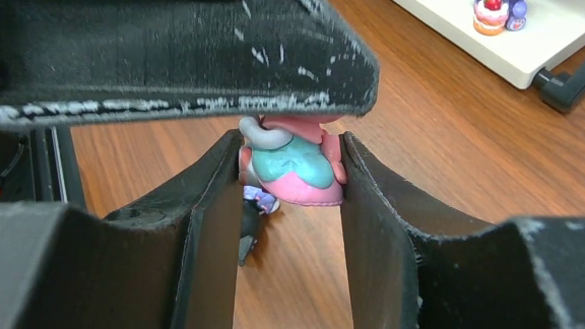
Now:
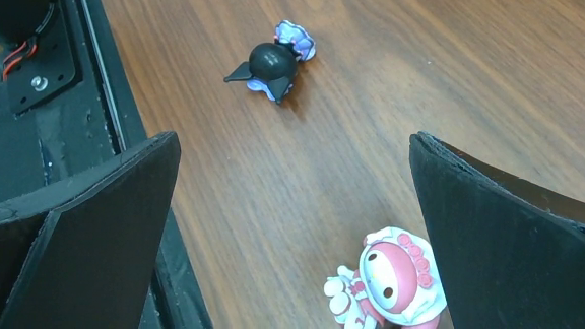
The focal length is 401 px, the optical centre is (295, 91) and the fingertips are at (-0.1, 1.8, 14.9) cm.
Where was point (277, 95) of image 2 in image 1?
[241, 257]
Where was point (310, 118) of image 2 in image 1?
[274, 276]
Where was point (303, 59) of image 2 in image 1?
[267, 213]
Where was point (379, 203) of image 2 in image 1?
out of view
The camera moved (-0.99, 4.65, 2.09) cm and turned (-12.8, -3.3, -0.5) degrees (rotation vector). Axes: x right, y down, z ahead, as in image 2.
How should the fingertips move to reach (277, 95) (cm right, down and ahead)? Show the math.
Match in image 1: (241, 257)
Lens distortion: small
Without the rotation = (241, 257) rotated by (12.8, 3.3, 0.5) degrees = (266, 158)
Shift in y = 158 − 95 = 63 px
Pixels from centre = 158 − 91 = 67 px
Depth = (focal length × move down − pixels from centre × move ahead) / shift = (401 × 4.65 − 67 × 2.09) / 63 = (1864.65 − 140.03) / 63 = 1724.62 / 63 = 27.4 cm
Right of the camera = (x − centre x) × depth / focal length = (277 − 295) × 27.4 / 401 = -1.2 cm
Down from the camera = (y − centre y) × depth / focal length = (95 − 91) × 27.4 / 401 = 0.3 cm
From the fingertips = (right, down, depth) − fingertips = (-1.2, 0.3, 27.4) − (-0.1, 1.8, 14.9) = (-1.1, -1.5, 12.5) cm
Between the fingers? no
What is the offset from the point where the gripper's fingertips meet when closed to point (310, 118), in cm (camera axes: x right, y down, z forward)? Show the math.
Match in image 1: (274, 276)
Lens distortion: small
Without the rotation = (274, 276) rotated by (12.8, 3.3, 0.5) degrees = (297, 176)
Shift in y = 176 − 118 = 58 px
Pixels from centre = 176 − 91 = 85 px
Depth = (focal length × move down − pixels from centre × move ahead) / shift = (401 × 4.65 − 85 × 2.09) / 58 = (1864.65 − 177.65) / 58 = 1687 / 58 = 29.1 cm
Right of the camera = (x − centre x) × depth / focal length = (310 − 295) × 29.1 / 401 = 1.1 cm
Down from the camera = (y − centre y) × depth / focal length = (118 − 91) × 29.1 / 401 = 2.0 cm
From the fingertips = (right, down, depth) − fingertips = (1.1, 2.0, 29.1) − (-0.1, 1.8, 14.9) = (1.2, 0.2, 14.2) cm
Between the fingers? no
